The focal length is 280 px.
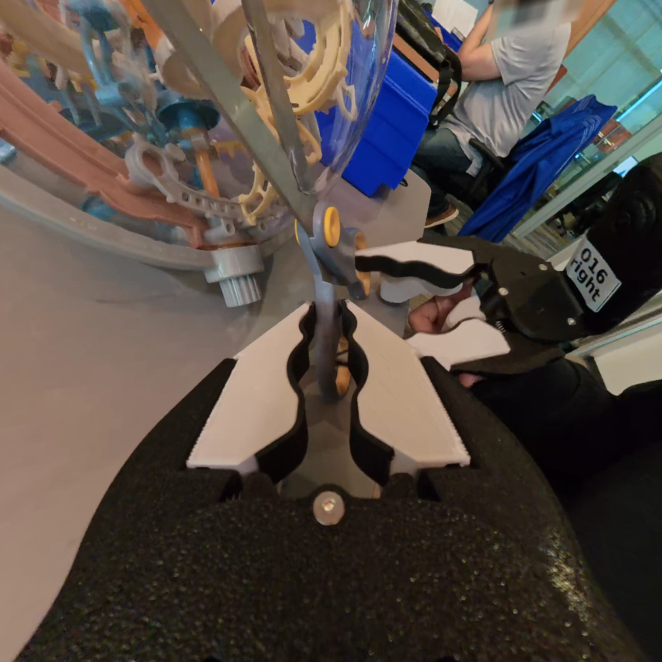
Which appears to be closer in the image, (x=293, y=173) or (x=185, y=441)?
(x=185, y=441)

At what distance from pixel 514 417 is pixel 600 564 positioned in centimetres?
13.4

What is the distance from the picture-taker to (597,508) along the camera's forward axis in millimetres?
216

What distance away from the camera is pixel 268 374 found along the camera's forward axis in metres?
0.088

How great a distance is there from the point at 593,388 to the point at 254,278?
0.369 metres

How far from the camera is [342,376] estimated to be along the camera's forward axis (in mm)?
166

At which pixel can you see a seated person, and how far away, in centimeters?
[501, 89], 134.3 centimeters

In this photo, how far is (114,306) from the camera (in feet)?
0.482

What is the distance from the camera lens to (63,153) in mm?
82

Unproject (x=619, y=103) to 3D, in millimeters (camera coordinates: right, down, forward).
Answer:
(4933, -3879, 4745)

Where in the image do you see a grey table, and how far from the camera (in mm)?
[89, 358], 130 mm

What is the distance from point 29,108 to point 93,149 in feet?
0.045

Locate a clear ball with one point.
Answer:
(143, 143)

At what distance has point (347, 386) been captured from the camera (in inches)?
6.75

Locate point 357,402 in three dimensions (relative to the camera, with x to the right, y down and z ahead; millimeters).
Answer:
(7, 20, 79)

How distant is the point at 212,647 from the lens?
0.123 ft

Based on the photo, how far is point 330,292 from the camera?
13.7cm

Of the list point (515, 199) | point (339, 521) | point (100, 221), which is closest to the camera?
point (339, 521)

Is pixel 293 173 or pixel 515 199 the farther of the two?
pixel 515 199

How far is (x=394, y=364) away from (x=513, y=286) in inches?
5.55

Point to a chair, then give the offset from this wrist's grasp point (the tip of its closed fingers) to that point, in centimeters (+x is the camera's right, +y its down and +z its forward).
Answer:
(491, 168), offset (86.3, -86.1, 134.0)
